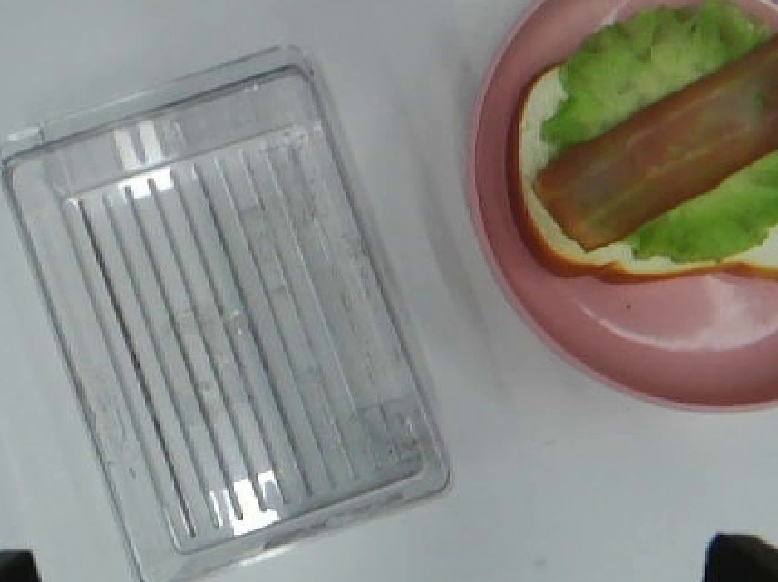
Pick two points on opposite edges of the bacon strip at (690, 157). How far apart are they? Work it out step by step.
Physical size: about 4.4 cm
Endpoints: (659, 99), (709, 190)
Size in pixels = sqrt((709 - 659)^2 + (190 - 99)^2) = 104 px
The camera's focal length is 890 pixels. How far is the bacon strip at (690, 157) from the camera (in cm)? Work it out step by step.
Distance = focal length * physical size / size in pixels = 890 * 4.4 / 104 = 37.7 cm
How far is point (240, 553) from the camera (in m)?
0.40
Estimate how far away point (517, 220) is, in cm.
39.9
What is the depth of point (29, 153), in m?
0.36
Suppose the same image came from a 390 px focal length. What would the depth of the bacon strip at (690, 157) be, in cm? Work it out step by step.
Distance = focal length * physical size / size in pixels = 390 * 4.4 / 104 = 16.5 cm
